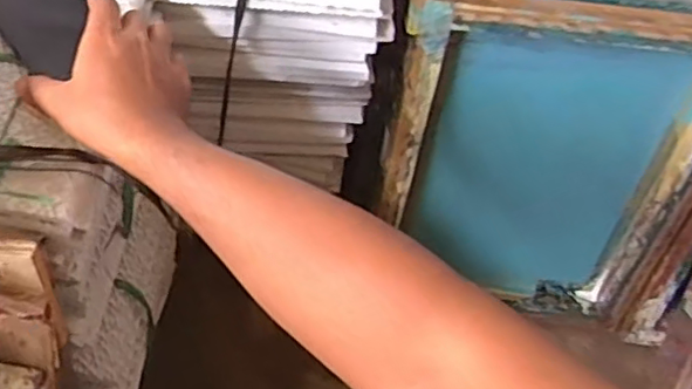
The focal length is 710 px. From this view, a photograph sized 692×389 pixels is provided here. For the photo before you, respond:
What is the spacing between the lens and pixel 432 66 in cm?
74.7

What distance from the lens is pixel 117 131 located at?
46.4cm

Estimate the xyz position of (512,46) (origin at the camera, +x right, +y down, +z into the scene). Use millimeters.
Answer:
(165, -152, 745)

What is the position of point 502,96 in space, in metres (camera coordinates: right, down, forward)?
(0.166, -0.107, 0.795)

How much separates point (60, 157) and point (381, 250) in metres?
0.27

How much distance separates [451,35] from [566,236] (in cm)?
33.9

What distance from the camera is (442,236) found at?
0.94 meters

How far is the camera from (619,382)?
101.1 centimetres

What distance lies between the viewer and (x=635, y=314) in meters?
0.97

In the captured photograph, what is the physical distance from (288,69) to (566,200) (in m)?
0.39

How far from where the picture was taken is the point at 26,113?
20.82 inches

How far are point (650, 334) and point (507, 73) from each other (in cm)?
43.3

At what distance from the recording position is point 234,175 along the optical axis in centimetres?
43.0

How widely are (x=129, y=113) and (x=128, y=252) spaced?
0.28 m

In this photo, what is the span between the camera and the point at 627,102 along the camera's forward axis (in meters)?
0.79

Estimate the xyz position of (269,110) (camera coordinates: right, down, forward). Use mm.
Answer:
(-89, -96, 795)

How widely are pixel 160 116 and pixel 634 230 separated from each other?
65.4 centimetres

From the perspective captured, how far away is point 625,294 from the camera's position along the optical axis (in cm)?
96.8
